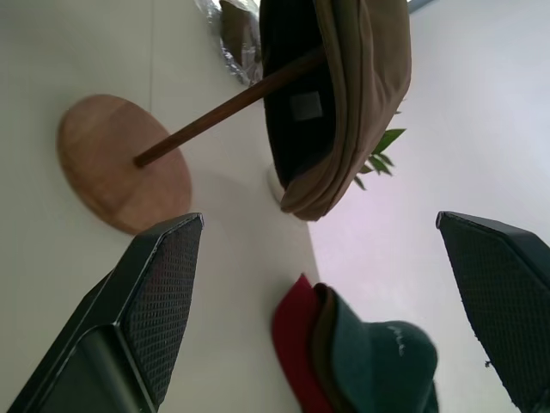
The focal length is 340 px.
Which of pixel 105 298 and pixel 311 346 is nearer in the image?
pixel 105 298

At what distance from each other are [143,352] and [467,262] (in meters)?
0.080

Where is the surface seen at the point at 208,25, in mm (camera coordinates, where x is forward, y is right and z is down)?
(685, -129, -369)

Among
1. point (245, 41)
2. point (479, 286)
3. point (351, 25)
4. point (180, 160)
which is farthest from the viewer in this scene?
point (245, 41)

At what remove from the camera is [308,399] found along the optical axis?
415mm

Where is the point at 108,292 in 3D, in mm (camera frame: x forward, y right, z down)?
(62, -30, 16)

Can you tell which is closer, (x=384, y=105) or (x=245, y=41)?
(x=384, y=105)

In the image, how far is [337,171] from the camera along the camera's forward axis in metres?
0.200

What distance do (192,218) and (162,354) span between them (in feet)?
0.117

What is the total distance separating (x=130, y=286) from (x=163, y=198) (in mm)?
306

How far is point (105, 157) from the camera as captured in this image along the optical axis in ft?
1.004

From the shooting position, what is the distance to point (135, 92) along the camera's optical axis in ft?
1.299

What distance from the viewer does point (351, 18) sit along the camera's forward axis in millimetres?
158

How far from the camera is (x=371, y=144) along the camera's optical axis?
209 millimetres

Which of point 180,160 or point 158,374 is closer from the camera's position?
point 158,374

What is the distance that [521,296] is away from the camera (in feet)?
0.222

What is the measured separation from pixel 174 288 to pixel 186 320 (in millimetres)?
14

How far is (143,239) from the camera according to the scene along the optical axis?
2.95 inches

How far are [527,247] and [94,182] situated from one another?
297 mm

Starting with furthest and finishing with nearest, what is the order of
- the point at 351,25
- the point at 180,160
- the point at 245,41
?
the point at 245,41 > the point at 180,160 > the point at 351,25

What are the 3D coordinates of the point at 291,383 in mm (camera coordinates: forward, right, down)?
(421, 25, 222)

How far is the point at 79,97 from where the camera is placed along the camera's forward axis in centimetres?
31.7
